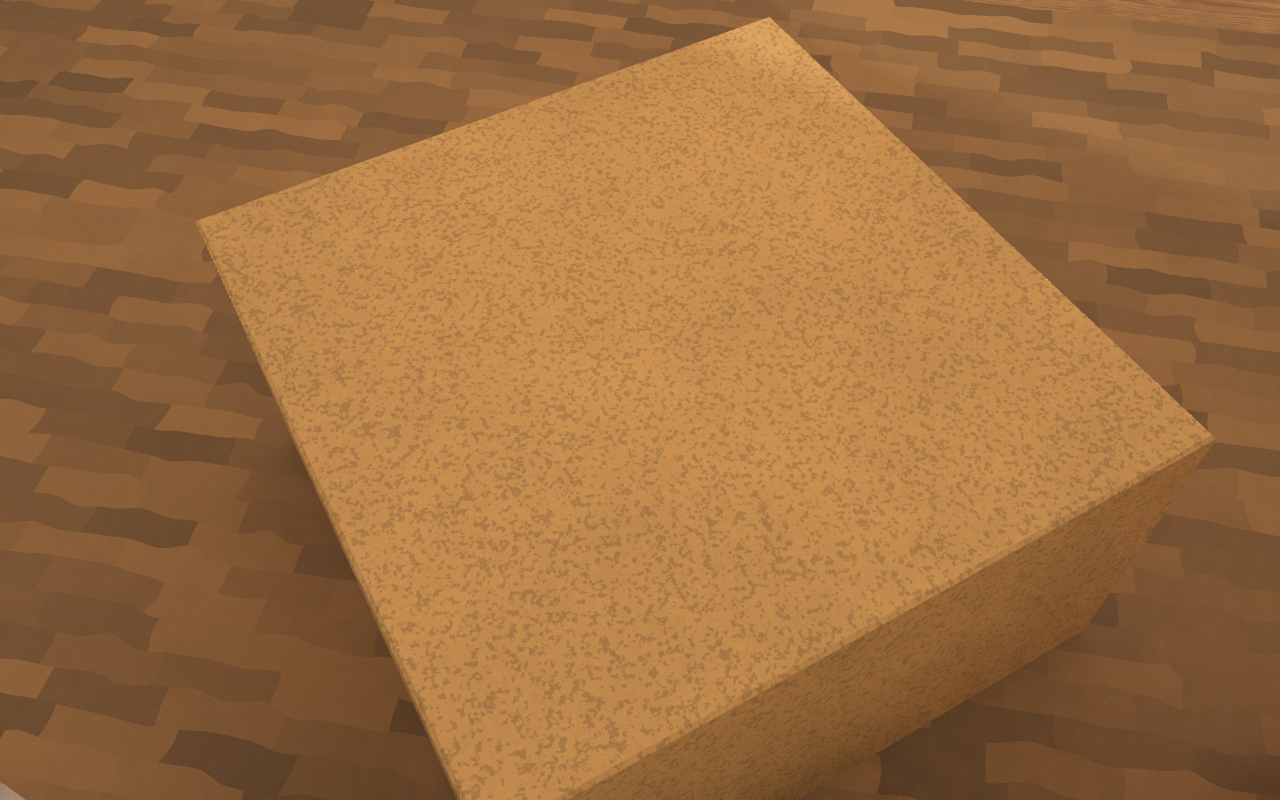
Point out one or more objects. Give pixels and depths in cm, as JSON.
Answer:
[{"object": "box", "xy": [693, 429], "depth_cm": 20.3}]

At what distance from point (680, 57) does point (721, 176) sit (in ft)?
0.138

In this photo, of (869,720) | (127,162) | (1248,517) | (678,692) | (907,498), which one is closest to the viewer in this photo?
(678,692)

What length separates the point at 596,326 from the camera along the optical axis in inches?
8.59

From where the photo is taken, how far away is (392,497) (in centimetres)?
19.5

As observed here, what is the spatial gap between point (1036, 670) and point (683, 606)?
11.7cm

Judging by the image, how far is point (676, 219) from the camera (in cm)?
23.5

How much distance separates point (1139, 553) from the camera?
0.277m

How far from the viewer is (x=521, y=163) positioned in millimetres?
246

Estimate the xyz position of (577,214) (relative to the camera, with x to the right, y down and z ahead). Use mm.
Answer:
(-13, -39, 237)

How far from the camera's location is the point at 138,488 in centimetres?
29.1

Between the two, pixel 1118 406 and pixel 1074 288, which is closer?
pixel 1118 406

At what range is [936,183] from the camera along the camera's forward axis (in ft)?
0.791

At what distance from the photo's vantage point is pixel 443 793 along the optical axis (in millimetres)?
244

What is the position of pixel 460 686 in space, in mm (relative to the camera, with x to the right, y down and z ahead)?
(-28, 44, 175)

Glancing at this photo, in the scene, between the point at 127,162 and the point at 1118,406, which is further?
the point at 127,162

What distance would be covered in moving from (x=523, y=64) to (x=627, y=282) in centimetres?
19.8

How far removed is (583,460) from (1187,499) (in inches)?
6.78
